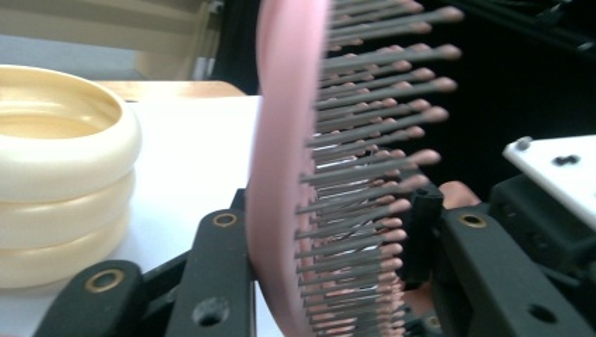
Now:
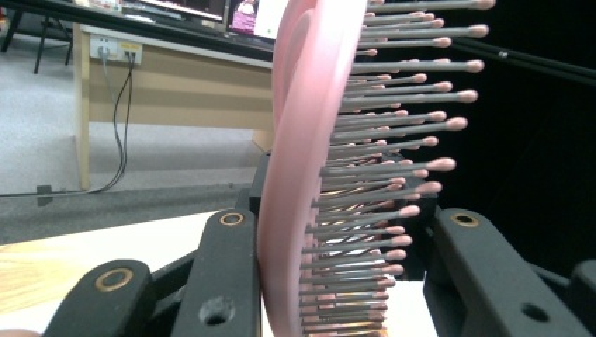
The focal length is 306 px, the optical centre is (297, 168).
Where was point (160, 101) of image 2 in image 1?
out of view
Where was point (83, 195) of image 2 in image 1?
out of view
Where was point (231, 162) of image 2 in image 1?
hidden
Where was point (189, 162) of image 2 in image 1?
hidden
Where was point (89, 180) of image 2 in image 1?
out of view
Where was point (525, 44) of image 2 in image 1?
out of view
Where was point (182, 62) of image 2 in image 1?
out of view
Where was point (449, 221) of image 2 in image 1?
on the gripper
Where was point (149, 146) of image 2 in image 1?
out of view
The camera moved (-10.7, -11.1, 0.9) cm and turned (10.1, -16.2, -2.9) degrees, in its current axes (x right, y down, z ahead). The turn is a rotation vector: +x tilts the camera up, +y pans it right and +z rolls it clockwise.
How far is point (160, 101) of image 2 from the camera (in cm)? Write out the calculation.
Match in image 1: out of view, so can't triangulate
Depth ≈ 136.7 cm
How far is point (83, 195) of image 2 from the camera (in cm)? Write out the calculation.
Match in image 1: out of view, so can't triangulate
Depth ≈ 136.4 cm
